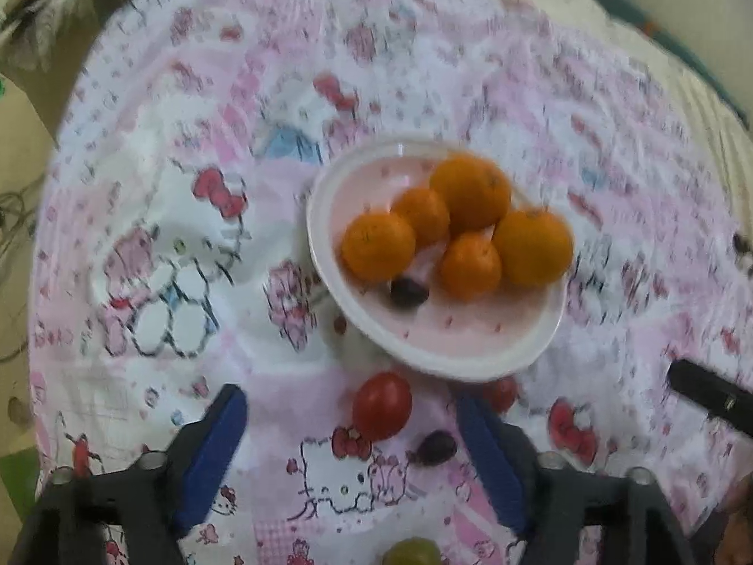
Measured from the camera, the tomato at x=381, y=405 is 176 millimetres away.
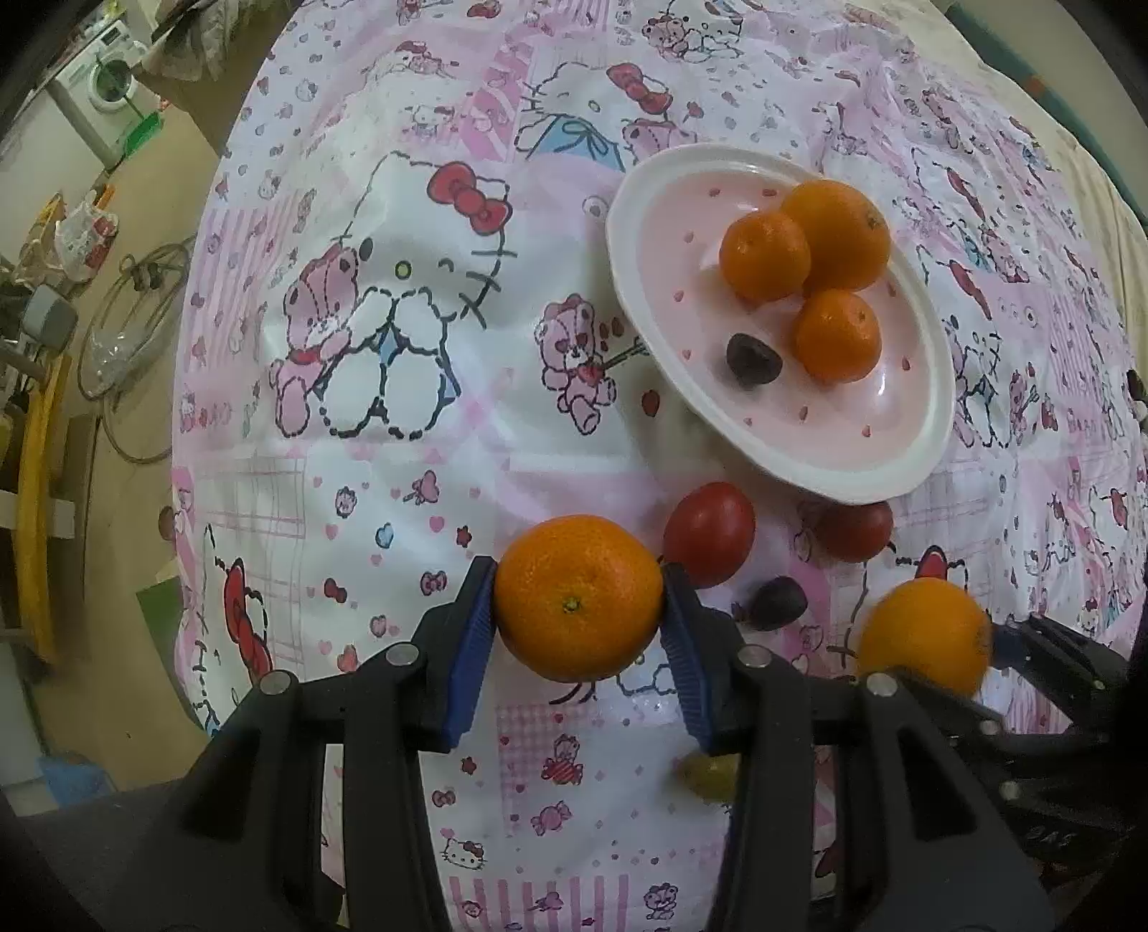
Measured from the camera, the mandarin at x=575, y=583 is 98 millimetres away.
